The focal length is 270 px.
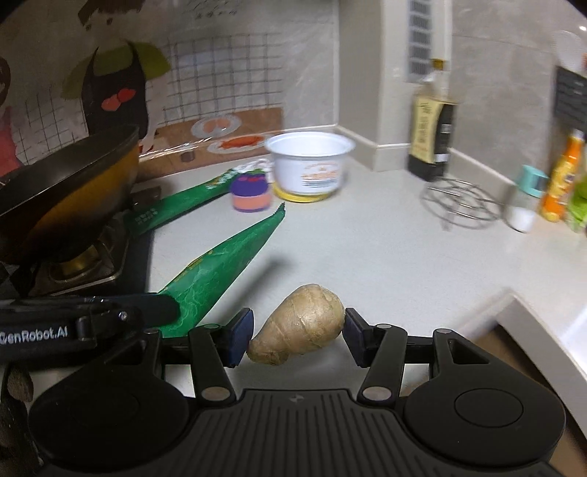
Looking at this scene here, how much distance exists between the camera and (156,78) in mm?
467

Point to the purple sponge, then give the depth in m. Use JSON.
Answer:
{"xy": [252, 192], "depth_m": 0.439}

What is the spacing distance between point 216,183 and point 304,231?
0.657ft

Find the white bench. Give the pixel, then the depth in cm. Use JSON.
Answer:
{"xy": [367, 249], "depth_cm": 36.5}

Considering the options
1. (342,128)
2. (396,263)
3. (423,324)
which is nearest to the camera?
(423,324)

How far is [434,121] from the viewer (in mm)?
454

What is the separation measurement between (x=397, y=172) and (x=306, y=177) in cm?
26.9

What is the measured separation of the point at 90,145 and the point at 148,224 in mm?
219

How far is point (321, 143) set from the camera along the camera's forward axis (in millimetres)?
487

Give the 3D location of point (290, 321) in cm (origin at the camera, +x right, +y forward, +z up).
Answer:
(-0.3, 12.1, -3.3)

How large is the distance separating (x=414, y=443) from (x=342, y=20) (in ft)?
2.471

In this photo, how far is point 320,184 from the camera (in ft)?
1.413

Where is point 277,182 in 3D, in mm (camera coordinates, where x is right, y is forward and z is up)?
(-34, 467, 117)

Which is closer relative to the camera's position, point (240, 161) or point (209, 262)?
point (209, 262)

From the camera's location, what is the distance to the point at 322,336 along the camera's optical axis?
0.392ft

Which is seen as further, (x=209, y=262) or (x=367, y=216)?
(x=367, y=216)

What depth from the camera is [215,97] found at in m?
0.549

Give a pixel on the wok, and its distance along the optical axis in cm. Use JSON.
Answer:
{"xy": [66, 184], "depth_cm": 20.1}

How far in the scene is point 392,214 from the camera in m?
0.434

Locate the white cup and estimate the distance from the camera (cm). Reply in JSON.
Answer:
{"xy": [309, 163], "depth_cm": 39.9}

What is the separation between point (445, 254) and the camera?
35.1 cm
